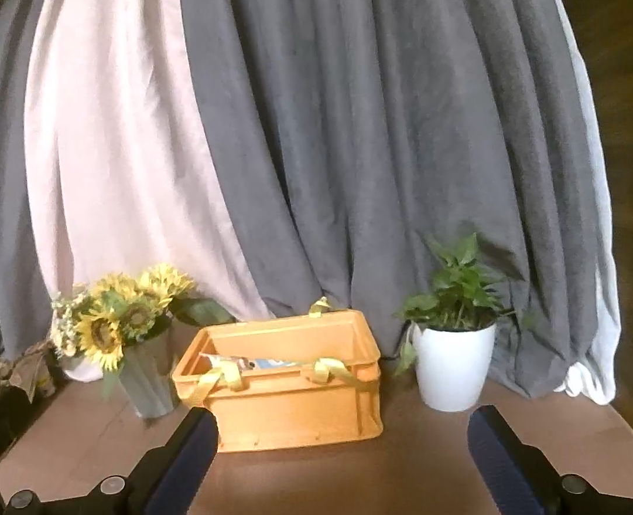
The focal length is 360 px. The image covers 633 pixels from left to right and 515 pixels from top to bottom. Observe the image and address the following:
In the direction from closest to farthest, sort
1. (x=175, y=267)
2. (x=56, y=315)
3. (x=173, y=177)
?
(x=56, y=315) < (x=173, y=177) < (x=175, y=267)

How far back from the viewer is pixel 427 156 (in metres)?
0.590

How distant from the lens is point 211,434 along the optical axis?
3.89 inches

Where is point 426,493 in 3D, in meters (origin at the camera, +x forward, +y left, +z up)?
(0.365, -0.134, -0.289)

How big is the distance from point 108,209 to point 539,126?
2.501 feet

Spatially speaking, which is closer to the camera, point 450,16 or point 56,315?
point 450,16

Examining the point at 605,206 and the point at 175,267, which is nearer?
the point at 605,206

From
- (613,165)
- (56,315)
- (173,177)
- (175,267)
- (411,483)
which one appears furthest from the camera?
(175,267)

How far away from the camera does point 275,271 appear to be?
26.36 inches

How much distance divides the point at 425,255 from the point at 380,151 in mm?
235

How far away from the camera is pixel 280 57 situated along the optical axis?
54.0cm

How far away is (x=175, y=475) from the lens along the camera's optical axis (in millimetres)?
74

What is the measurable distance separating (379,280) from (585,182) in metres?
0.384

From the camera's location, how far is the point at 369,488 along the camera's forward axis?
38.8 centimetres

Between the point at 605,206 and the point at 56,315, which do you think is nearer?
the point at 605,206

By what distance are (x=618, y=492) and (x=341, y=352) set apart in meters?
0.514

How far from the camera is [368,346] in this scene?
0.490m

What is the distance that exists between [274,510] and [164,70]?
0.769 meters

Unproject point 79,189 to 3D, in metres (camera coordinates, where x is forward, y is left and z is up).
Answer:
(0.625, 0.488, 0.158)

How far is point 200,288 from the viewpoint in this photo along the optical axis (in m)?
0.687

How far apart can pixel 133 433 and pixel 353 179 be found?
609 millimetres

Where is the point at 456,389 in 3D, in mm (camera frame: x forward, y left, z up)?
(504, -217, -201)

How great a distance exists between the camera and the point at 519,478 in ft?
0.207
